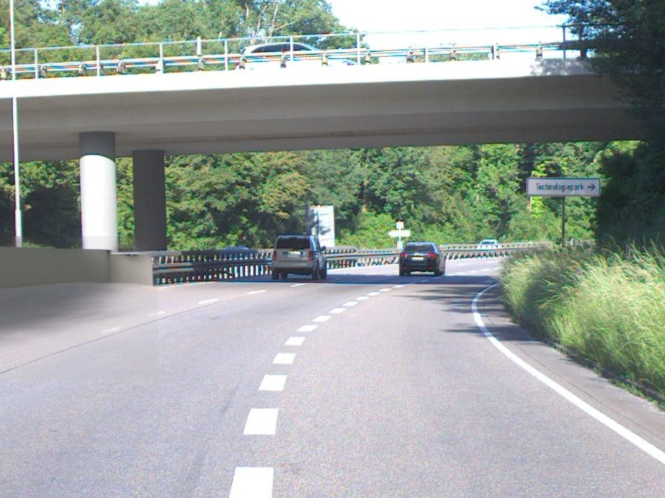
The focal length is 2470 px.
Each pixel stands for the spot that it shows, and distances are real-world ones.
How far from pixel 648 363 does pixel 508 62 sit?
1897 inches

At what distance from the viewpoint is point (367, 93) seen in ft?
257

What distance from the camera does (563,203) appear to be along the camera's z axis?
219ft

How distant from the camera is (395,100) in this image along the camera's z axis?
78102 millimetres

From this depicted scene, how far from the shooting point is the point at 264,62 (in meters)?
76.6

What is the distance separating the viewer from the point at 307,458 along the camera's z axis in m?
17.2

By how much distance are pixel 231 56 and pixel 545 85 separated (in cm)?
993

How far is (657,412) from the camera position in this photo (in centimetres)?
2227

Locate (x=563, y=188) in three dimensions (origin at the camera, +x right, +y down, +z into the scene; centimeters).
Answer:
(626, -164, 6713)

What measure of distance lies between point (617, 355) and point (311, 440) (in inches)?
511

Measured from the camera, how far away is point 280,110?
259 feet

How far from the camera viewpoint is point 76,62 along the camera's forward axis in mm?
79800

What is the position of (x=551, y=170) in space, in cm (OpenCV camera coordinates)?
(592, -212, 6680)

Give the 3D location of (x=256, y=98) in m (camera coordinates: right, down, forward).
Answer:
(-2.45, -4.76, 79.04)

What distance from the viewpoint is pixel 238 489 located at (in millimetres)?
14962

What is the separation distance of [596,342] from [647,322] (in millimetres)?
5522
